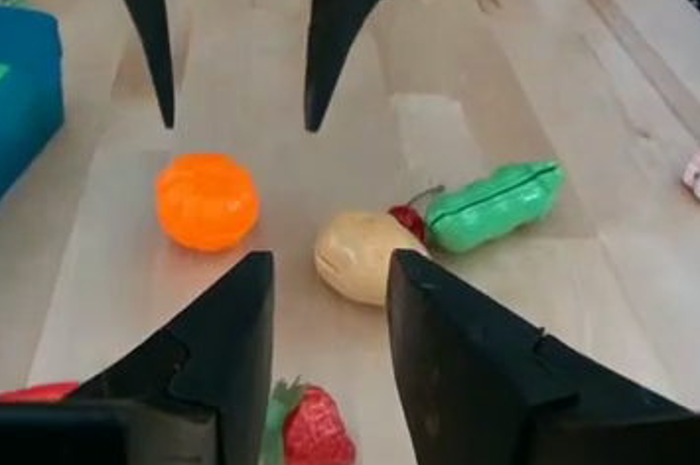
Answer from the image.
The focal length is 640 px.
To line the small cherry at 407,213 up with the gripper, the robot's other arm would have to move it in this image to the left.
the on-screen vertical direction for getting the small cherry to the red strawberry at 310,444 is down
